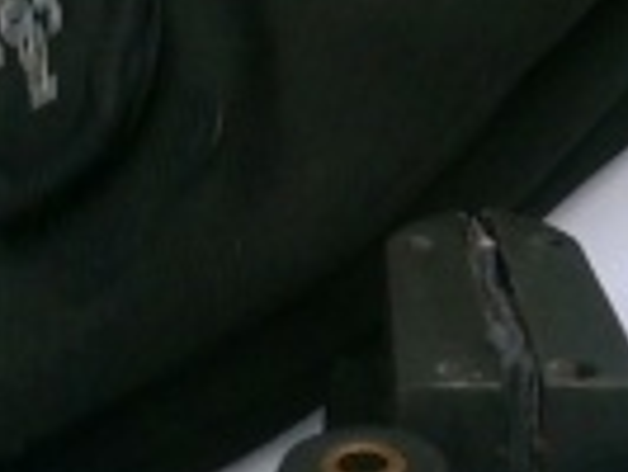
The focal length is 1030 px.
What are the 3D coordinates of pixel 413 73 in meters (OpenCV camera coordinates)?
(0.012, -0.020, 0.126)

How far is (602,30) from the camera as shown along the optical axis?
5.43 inches

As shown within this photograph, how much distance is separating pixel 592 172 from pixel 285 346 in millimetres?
48

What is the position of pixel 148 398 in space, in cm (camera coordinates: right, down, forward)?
(-1.9, 1.9, 12.4)

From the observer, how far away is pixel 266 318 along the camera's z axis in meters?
0.12

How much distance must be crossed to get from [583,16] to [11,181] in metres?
0.08

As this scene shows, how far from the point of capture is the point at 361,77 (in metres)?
0.13

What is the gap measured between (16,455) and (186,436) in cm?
2.0

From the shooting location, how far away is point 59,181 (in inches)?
4.99

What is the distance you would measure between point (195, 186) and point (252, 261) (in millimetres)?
13

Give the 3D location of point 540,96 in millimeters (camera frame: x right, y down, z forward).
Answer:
(30, -19, 135)

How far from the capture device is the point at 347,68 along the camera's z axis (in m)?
0.13

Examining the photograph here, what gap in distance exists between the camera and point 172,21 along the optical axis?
139 millimetres

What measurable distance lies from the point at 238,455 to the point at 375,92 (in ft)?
0.15

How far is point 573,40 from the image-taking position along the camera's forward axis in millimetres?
136

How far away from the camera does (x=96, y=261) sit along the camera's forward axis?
0.398 feet

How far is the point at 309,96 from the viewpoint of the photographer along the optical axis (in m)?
0.13
